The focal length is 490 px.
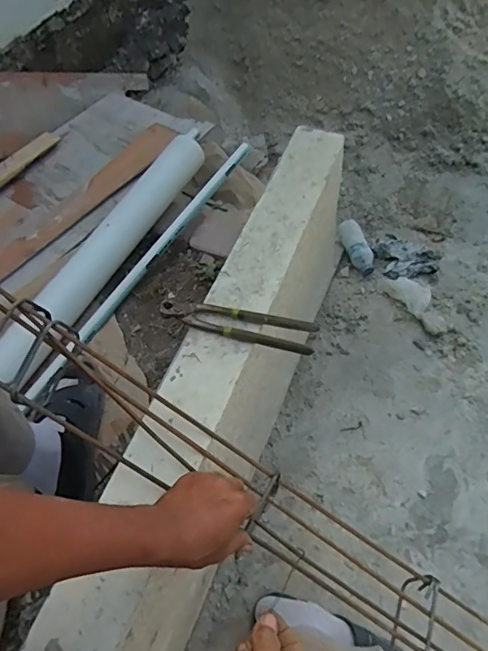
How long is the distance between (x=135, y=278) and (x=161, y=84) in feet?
2.812

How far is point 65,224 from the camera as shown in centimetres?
109.7

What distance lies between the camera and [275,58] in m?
1.531

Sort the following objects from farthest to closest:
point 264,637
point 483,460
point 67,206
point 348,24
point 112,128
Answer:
point 348,24, point 112,128, point 67,206, point 483,460, point 264,637

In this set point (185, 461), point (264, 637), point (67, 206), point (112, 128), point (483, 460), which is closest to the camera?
point (264, 637)

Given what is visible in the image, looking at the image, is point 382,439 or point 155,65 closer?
point 382,439

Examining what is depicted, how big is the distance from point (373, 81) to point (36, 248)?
1.134 m

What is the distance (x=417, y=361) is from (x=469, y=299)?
23.7 cm

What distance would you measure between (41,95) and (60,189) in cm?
26.7

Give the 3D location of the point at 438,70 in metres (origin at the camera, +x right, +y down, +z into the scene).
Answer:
(0.604, -0.791, 1.507)

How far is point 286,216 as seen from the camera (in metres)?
0.776

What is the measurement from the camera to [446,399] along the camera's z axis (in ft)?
3.468

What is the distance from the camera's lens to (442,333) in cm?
113.1

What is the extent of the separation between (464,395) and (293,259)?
1.879ft

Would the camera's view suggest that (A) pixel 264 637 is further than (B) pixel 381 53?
No

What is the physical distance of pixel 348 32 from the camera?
148.1 centimetres

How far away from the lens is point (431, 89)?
1512mm

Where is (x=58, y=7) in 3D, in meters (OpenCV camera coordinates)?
(-0.488, -0.833, 1.275)

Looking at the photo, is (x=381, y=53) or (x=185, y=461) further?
(x=381, y=53)

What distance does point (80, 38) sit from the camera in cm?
133.5

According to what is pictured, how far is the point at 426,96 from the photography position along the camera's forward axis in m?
1.514

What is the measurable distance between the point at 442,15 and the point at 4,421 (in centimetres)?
169.0

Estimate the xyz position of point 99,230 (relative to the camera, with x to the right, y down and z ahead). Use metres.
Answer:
(-0.298, -0.196, 1.004)
